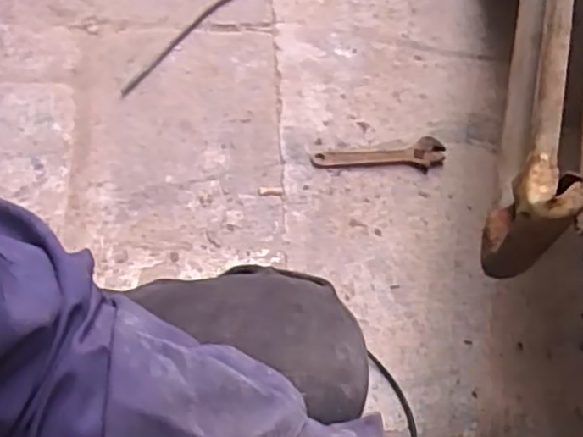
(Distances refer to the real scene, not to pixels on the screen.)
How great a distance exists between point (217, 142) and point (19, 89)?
1.091 feet

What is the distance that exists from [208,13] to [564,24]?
71.0cm

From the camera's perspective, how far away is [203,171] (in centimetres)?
106.2

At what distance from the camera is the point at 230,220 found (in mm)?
1020

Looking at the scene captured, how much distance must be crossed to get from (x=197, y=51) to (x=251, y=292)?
842 mm

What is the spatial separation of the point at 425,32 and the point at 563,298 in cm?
57.0

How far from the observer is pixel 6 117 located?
108.3 centimetres

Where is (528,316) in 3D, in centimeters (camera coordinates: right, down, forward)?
(39.1, 16.3, 108.9)

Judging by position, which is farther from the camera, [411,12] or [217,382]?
[411,12]

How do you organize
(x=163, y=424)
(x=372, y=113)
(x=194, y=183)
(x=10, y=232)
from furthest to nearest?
(x=372, y=113)
(x=194, y=183)
(x=10, y=232)
(x=163, y=424)

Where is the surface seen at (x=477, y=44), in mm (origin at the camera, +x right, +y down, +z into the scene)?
(367, -338, 1367)

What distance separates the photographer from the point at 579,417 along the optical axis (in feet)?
3.243

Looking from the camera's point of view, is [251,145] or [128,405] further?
[251,145]

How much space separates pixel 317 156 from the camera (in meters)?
1.117

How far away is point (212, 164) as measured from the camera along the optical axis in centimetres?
107.2

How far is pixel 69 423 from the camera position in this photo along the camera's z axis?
1.046 ft

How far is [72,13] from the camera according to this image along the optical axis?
1.220 m

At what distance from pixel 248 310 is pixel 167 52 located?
0.860 meters

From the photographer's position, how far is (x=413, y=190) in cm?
113.7

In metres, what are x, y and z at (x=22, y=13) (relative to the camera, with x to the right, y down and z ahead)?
(-0.464, -0.348, 1.205)

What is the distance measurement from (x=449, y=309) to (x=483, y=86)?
0.479 meters

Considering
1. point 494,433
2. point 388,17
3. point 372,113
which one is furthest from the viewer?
point 388,17

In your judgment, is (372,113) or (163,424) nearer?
(163,424)
